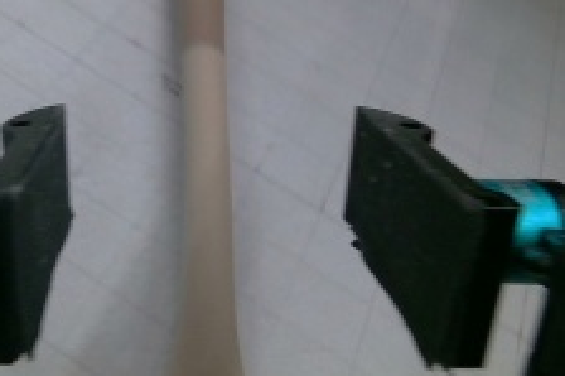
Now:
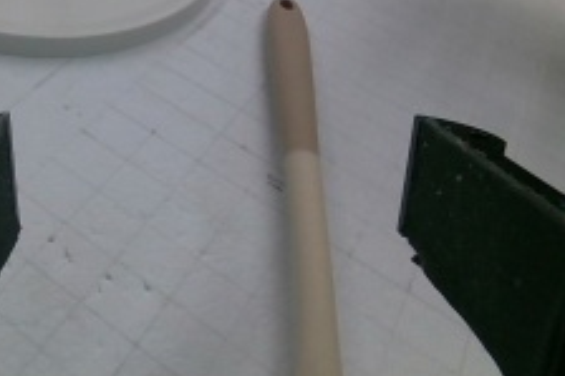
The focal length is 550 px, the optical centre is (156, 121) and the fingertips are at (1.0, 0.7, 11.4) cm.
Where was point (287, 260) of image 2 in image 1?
[181, 180]
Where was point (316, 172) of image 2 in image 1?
[220, 74]
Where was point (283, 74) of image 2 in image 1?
out of view
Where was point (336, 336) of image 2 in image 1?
[233, 271]
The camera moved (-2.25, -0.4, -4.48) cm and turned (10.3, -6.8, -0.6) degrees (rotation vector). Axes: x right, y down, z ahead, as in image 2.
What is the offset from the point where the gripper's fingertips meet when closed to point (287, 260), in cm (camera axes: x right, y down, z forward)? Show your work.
Same point in image 1: (181, 180)
Lens distortion: small
Without the rotation = (181, 180) rotated by (-10.3, 6.8, 0.6) degrees = (248, 285)
Disparity in x = 248 - 287 = -39 px
Pixels from centre = 248 - 156 = 92 px
Depth = (focal length * move right - pixels from centre * move ahead) / disparity = (550 * (-2.25) - 92 * (-4.48)) / (-39) = (-1237.5 - (-412.16)) / (-39) = -825.34 / (-39) = 21.2 cm
Right of the camera = (x - centre x) * depth / focal length = (287 - 156) * 21.2 / 550 = 5.0 cm
Down from the camera = (y - centre y) * depth / focal length = (260 - 121) * 21.2 / 550 = 5.4 cm
Offset = (right, down, depth) - fingertips = (5.0, 5.4, 21.2) - (1.0, 0.7, 11.4) = (4.0, 4.7, 9.8) cm
Between the fingers? no
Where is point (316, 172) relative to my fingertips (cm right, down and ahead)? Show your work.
Same point in image 1: (220, 74)
Lens distortion: small
Without the rotation = (220, 74) rotated by (-10.3, 6.8, 0.6) degrees = (288, 174)
Disparity in x = 288 - 316 = -28 px
Pixels from centre = 288 - 156 = 132 px
Depth = (focal length * move right - pixels from centre * move ahead) / disparity = (550 * (-2.25) - 132 * (-4.48)) / (-28) = (-1237.5 - (-591.36)) / (-28) = -646.14 / (-28) = 23.1 cm
Right of the camera = (x - centre x) * depth / focal length = (316 - 156) * 23.1 / 550 = 6.7 cm
Down from the camera = (y - centre y) * depth / focal length = (172 - 121) * 23.1 / 550 = 2.1 cm
Offset = (right, down, depth) - fingertips = (6.7, 2.1, 23.1) - (1.0, 0.7, 11.4) = (5.7, 1.4, 11.7) cm
Between the fingers? no
